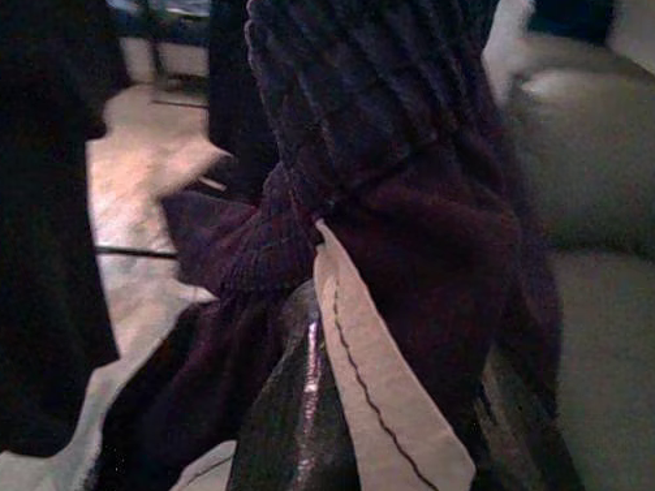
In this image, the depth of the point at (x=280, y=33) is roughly eighty-six millimetres.
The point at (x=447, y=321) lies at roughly sixty-six millimetres from the camera.
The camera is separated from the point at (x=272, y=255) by one hundred eleven millimetres.
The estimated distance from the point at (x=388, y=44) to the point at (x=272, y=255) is forty-nine millimetres.
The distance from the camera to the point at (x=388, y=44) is eighty-one millimetres.
